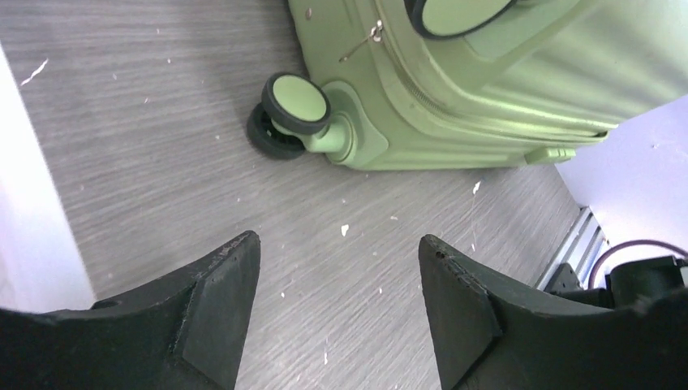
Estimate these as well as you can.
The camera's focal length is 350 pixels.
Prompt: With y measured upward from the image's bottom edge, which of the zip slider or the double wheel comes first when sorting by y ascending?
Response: The double wheel

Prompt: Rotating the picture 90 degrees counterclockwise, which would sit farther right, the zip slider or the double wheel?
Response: The double wheel

